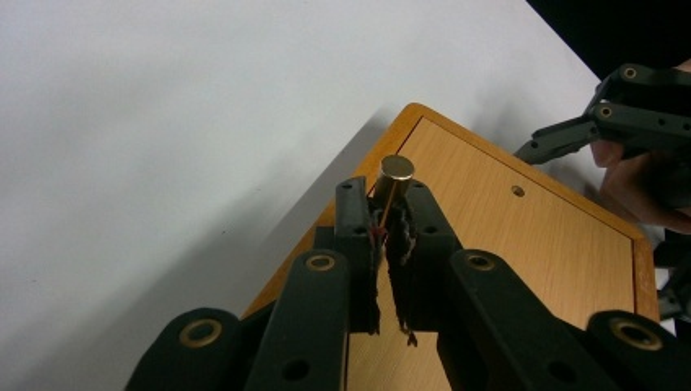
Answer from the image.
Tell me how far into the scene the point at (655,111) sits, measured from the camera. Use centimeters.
17.0 cm from the camera.

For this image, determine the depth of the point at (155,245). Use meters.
Roughly 0.101 m from the viewpoint.

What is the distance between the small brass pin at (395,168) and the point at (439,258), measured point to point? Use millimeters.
It's about 24 mm.

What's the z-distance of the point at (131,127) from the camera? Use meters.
0.111 m from the camera.

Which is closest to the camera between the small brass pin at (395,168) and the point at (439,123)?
I'd say the small brass pin at (395,168).

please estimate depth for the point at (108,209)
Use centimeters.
I'd say 9.9 cm.

